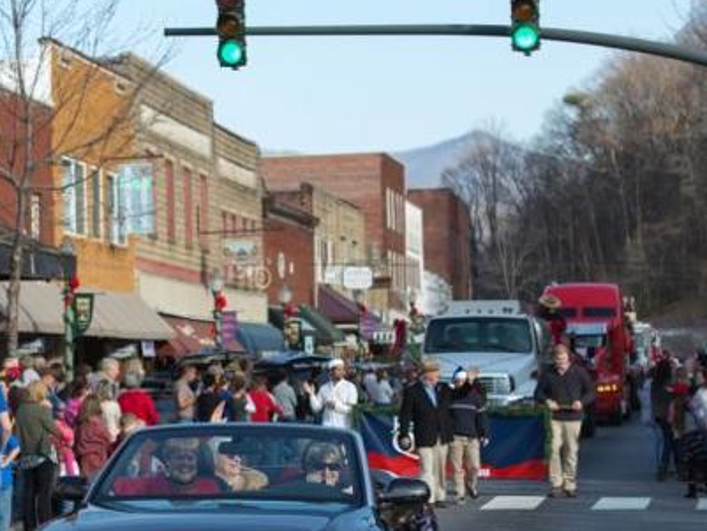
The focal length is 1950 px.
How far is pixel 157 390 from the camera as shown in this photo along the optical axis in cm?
3092

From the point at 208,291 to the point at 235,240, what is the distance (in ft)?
7.44

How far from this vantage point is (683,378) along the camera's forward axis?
29.7 metres

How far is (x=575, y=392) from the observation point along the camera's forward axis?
84.2 ft

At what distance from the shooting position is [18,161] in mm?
38684

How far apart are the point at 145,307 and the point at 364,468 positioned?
1472 inches

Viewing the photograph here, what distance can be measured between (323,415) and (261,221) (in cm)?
3771

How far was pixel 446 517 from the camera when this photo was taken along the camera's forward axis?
22.8m

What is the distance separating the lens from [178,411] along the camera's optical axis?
82.9ft

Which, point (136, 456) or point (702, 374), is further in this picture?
point (702, 374)

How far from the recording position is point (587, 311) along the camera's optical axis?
47.7 m

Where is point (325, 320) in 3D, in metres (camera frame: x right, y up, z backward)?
(-1.06, -2.05, -73.25)

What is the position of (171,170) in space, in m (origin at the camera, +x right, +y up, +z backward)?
(-4.89, 2.57, -52.55)

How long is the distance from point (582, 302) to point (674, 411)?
19767 mm

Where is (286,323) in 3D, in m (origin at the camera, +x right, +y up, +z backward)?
(-2.09, -1.81, -60.72)

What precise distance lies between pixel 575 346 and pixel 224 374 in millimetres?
21082

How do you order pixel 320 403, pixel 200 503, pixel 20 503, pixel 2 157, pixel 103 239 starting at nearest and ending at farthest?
pixel 200 503, pixel 20 503, pixel 320 403, pixel 2 157, pixel 103 239

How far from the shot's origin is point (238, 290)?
200 feet

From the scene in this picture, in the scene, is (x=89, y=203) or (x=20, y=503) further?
(x=89, y=203)

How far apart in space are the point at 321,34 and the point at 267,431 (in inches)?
419

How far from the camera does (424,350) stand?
37.9m

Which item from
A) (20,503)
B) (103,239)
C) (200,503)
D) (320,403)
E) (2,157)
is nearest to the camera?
(200,503)

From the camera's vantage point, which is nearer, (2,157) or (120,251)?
(2,157)
